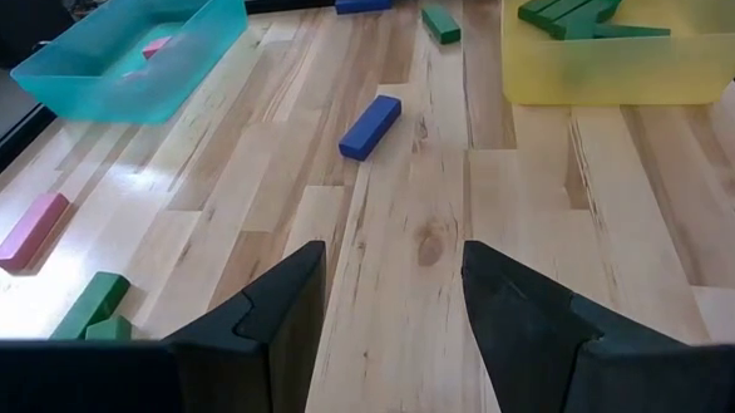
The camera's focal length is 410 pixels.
**If this image were rotated 180 degrees, which side of the pink block at (16, 250) would the gripper be on, left or right?**
left

**To avoid crossing, the arm entering from the image's right edge should take which object, the blue block at (374, 123) or the green block at (95, 305)?**
the blue block

**Quick one, camera's view: which side of the green block at (95, 305) is farther from the gripper, left or right?**
left

**With zero at the image's left edge, would a horizontal ruler reading at the blue block at (374, 123) exceed one at the pink block at (16, 250)?**
yes

**Working up from the photo's lower edge, would the blue block at (374, 123) be met later than the green block at (95, 305)?**
yes

